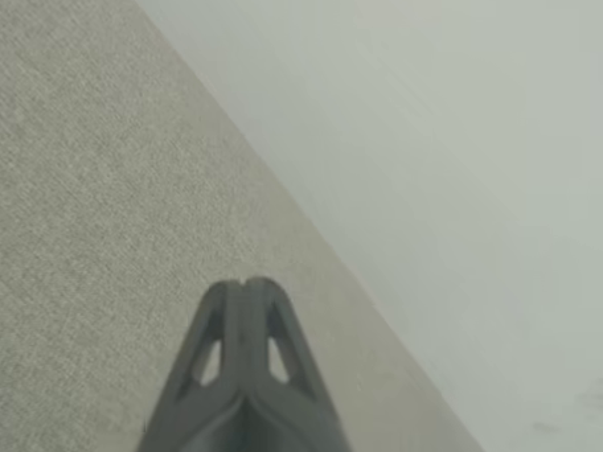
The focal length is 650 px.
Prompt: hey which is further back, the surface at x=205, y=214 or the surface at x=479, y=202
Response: the surface at x=479, y=202

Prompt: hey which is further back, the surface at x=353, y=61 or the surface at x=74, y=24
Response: the surface at x=353, y=61

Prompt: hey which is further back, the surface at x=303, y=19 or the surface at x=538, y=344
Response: the surface at x=538, y=344

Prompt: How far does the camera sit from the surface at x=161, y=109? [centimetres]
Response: about 34.4 cm

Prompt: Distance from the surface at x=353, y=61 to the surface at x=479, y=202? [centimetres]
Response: about 20.9 cm

